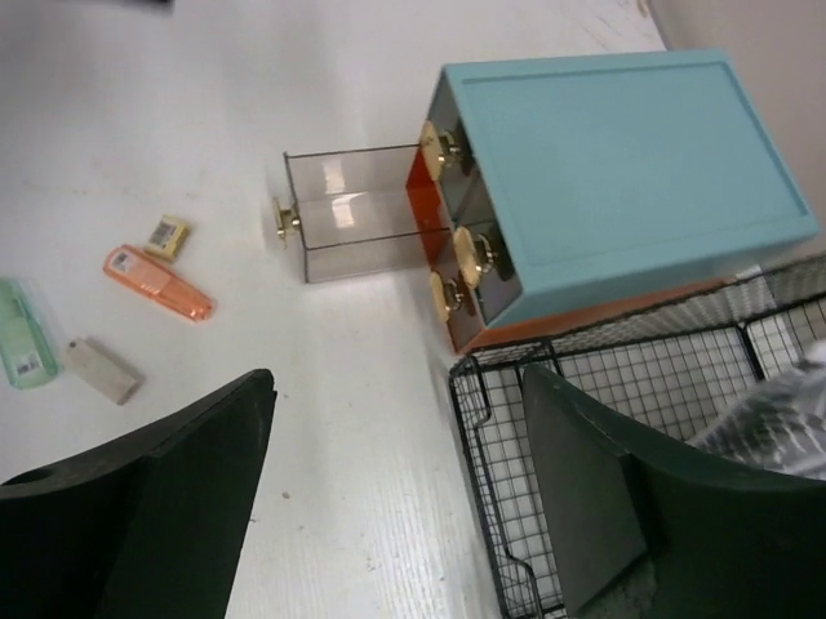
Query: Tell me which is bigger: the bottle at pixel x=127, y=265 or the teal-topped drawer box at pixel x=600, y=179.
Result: The teal-topped drawer box.
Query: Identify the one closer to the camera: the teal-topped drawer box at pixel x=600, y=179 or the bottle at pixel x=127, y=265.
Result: The teal-topped drawer box.
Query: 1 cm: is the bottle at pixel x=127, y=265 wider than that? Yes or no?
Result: Yes.
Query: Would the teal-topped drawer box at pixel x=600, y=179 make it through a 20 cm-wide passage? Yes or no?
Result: Yes.
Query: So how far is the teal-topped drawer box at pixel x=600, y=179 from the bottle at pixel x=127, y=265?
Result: 33.8 cm.
